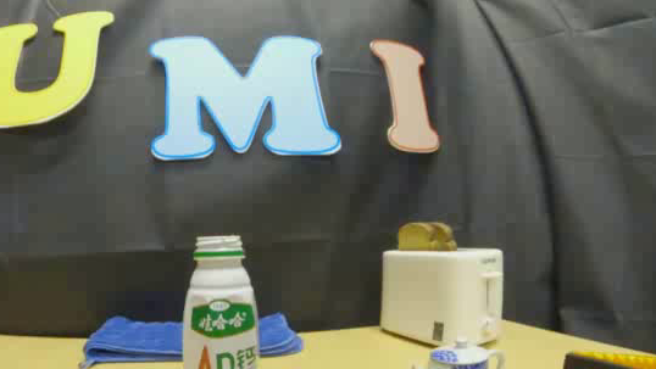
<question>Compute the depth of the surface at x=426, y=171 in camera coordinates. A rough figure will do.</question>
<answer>The surface at x=426, y=171 sits about 929 millimetres away.</answer>
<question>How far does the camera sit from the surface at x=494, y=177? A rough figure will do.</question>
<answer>About 979 millimetres.</answer>
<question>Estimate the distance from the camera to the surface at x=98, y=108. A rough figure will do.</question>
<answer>Around 678 millimetres.</answer>
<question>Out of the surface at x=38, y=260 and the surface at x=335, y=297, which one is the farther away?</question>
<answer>The surface at x=335, y=297 sits farther back.</answer>
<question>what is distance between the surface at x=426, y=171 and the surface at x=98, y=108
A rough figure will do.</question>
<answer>Roughly 744 millimetres in a straight line.</answer>
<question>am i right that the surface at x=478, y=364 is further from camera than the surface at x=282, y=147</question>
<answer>No.</answer>
